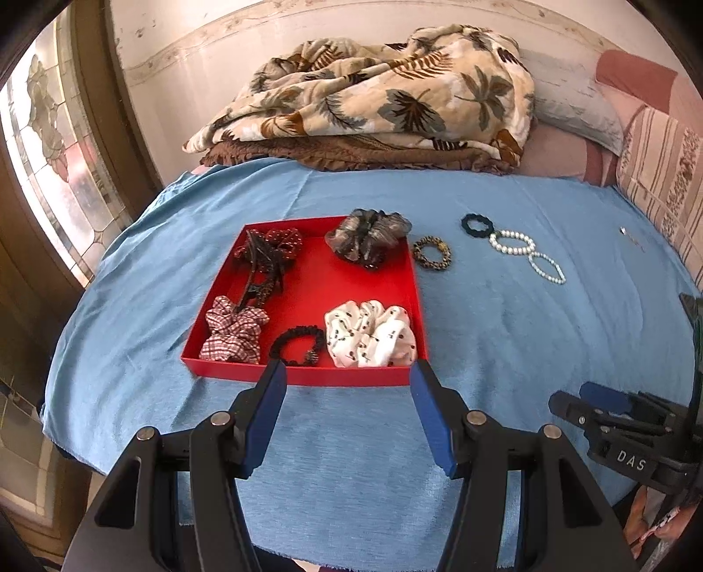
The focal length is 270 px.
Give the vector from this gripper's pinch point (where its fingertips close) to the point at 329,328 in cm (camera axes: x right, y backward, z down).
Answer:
(-1.8, -11.6, -0.4)

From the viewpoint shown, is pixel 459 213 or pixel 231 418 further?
pixel 459 213

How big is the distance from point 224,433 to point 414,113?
1.941 feet

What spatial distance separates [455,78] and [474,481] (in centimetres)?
64.8

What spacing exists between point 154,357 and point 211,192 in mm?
449

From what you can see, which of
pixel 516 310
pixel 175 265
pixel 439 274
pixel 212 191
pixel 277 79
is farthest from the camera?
pixel 277 79

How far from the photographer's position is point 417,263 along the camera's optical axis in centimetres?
34.1

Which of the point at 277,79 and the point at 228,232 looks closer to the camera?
the point at 228,232

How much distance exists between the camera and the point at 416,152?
52.7 centimetres

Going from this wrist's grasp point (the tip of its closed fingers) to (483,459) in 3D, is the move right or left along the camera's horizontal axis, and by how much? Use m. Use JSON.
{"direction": "right", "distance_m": 0.036}

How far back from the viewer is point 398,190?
19.00 inches

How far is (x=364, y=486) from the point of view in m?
0.174

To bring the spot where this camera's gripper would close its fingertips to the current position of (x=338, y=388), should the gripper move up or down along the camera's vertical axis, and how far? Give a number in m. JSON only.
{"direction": "down", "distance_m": 0.050}

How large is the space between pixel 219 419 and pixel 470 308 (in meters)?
0.277

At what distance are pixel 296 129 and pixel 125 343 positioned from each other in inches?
21.09

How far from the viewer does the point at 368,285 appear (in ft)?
1.040

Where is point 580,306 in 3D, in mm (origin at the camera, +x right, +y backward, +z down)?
(307, -260, 15)

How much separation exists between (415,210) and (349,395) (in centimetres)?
32.3

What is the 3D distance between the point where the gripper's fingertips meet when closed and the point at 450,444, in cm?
7.2

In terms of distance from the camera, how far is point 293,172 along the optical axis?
1.862ft

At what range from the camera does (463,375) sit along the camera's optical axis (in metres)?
0.230

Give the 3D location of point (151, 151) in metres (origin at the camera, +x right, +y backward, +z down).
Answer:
(-0.848, -0.799, -0.617)

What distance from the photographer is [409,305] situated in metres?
0.287

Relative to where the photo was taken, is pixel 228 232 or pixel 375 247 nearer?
pixel 375 247

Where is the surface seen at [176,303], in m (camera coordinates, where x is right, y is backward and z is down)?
(-0.244, -0.327, 0.011)

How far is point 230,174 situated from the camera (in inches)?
22.26

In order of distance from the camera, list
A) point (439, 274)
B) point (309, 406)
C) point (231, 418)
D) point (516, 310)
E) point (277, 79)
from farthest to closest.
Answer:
point (277, 79) → point (439, 274) → point (516, 310) → point (309, 406) → point (231, 418)
